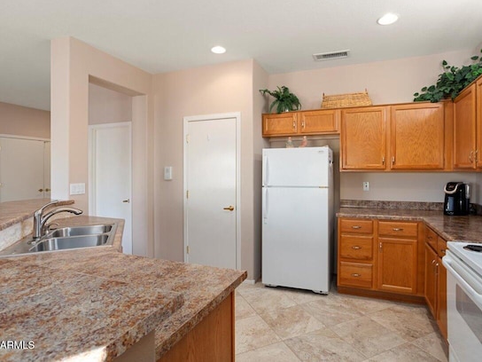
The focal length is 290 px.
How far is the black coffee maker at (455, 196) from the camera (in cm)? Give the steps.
Endpoints: (456, 181), (456, 215)
Real span ≈ 34.2 cm
Apparent span = 215 - 181 = 34 px
Depth = focal length * real span / apparent span = 290 * 34.2 / 34 = 291.7 cm
